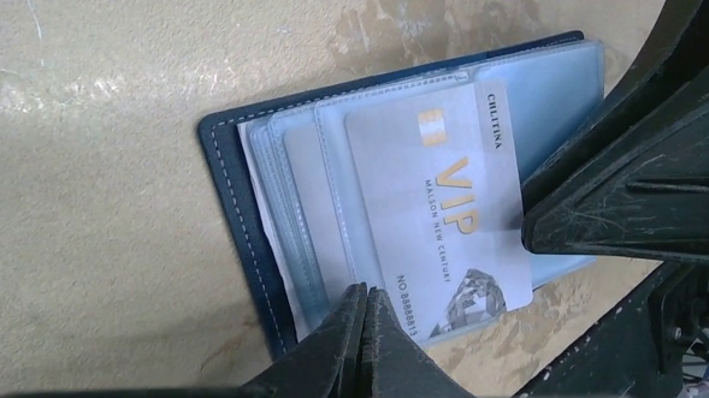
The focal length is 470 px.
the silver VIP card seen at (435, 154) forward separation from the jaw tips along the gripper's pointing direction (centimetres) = 3.6
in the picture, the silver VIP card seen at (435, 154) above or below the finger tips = above
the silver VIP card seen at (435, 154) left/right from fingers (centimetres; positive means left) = -2.2
